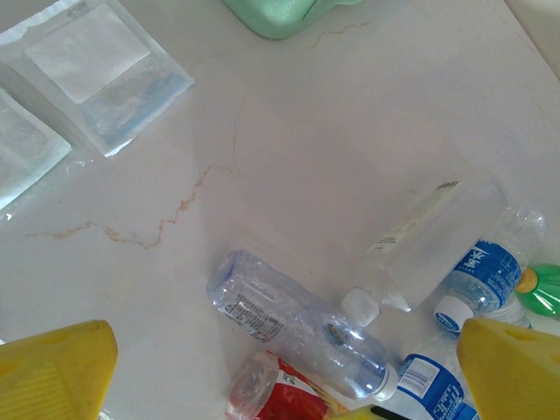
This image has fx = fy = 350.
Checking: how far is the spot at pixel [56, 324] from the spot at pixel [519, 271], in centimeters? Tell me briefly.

About 40.9 centimetres.

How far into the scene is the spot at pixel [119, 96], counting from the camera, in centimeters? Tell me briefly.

Approximately 26.9 centimetres.

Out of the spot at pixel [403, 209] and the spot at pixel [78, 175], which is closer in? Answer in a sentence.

It's the spot at pixel [78, 175].

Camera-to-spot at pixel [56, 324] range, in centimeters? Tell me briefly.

Maybe 24.3 centimetres.

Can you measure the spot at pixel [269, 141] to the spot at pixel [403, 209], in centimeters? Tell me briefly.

Around 16.4 centimetres, point to point.

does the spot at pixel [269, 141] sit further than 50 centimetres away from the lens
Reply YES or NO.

NO.

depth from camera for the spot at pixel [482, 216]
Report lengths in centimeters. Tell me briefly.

Somewhere near 34.6 centimetres.

